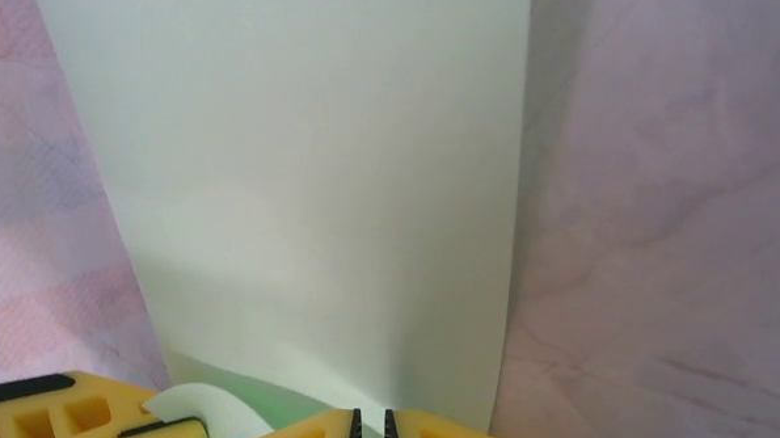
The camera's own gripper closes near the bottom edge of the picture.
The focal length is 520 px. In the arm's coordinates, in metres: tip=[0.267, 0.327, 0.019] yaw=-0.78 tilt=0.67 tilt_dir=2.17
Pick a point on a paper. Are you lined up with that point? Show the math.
Paper: pixel (296, 93)
Spot straight below the gripper: (396, 413)
Offset right in the picture ≈ -0.021 m
Offset up in the picture ≈ 0.058 m
Picture right, in the arm's axes = (cos(yaw), sin(yaw)) = (cos(-0.78), sin(-0.78)) = (0.711, -0.703)
Picture up, in the arm's axes = (-sin(yaw), cos(yaw)) = (0.703, 0.711)
Move = offset right × picture right + offset up × picture up = -0.021 × (0.711, -0.703) + 0.058 × (0.703, 0.711) = (0.026, 0.056) m
Target = tip + move = (0.267, 0.327) + (0.026, 0.056) = (0.293, 0.383) m
Distance to move = √(0.026² + 0.056²) = 0.062 m
Lined up (within 0.02 m)? 0.062 ≥ 0.02, so no
